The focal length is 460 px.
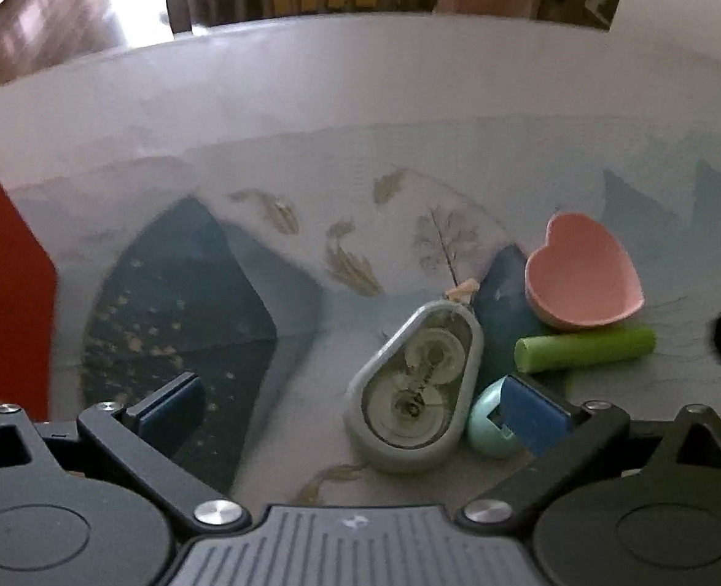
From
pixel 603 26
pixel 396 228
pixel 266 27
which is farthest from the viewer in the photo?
pixel 603 26

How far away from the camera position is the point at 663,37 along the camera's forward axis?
2.589ft

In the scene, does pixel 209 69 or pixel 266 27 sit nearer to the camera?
pixel 209 69

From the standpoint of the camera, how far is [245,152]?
0.283 m

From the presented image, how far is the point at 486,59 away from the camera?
0.368 m

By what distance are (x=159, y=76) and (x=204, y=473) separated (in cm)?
32.0

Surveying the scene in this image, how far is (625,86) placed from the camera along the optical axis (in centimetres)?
37.4

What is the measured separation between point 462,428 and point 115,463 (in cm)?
14.2

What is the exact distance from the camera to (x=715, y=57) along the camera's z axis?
2.198 ft

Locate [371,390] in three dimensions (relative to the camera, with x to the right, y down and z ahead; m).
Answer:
(0.004, 0.041, 0.189)

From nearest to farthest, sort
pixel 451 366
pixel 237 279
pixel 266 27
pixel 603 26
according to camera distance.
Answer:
pixel 451 366
pixel 237 279
pixel 266 27
pixel 603 26

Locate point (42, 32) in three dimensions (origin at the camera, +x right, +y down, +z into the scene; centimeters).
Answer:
(-194.0, -155.4, 196.5)

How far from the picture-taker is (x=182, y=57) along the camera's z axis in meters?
0.349

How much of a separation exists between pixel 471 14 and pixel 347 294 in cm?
84.8

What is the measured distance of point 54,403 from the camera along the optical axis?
18.7 centimetres

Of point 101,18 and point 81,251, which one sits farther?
point 101,18

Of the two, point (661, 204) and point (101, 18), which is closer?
point (661, 204)

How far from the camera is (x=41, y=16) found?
2.107 metres

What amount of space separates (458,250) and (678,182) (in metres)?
0.221

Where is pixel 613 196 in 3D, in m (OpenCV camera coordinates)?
(0.178, -0.065, 0.284)

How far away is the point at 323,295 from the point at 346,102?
0.165 metres

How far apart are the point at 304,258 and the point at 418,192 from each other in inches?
3.25

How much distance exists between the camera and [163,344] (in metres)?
0.210
